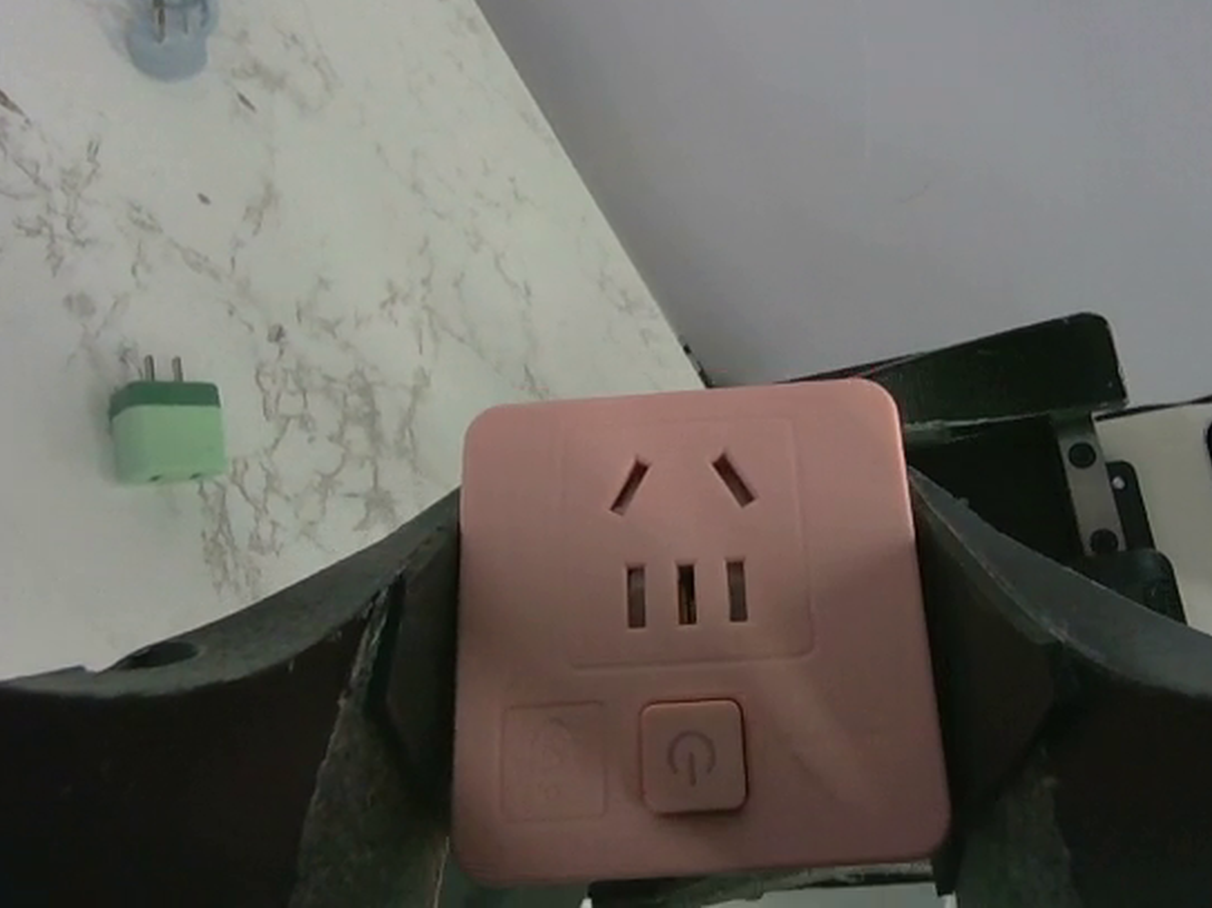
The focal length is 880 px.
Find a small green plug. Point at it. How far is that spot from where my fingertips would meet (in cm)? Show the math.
Where the fingertips would meet: at (695, 485), depth ≈ 14.9 cm
Small green plug: at (164, 436), depth ≈ 39.8 cm
Forward = object depth − fingertip depth = 39.8 − 14.9 = 24.9 cm
Right of the fingertips ≈ -24.7 cm
Down from the fingertips ≈ 0.9 cm
Total distance = √(forward² + right² + down²) = √(24.9² + (-24.7)² + 0.9²) = 35.1 cm
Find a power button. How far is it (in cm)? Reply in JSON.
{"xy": [693, 757], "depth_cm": 9.8}
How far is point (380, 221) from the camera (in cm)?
57.8
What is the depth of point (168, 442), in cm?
39.9
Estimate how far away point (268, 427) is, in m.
0.47
